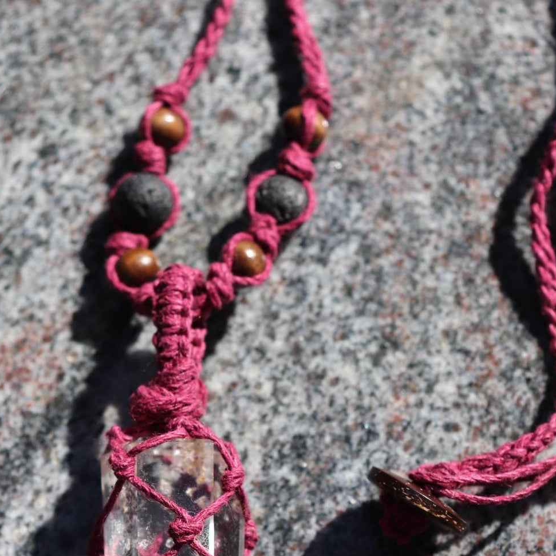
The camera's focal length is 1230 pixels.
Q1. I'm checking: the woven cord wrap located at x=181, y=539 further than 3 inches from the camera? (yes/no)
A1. yes

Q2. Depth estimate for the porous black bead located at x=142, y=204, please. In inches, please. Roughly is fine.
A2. The distance between the camera and the porous black bead located at x=142, y=204 comes out to 7 inches.

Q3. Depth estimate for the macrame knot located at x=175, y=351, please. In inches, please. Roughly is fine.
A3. Looking through the camera, the macrame knot located at x=175, y=351 is about 7 inches away.

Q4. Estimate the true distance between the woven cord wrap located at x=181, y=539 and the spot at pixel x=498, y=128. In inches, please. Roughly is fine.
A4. Measured point to point, the woven cord wrap located at x=181, y=539 and the spot at pixel x=498, y=128 are 3 inches apart.

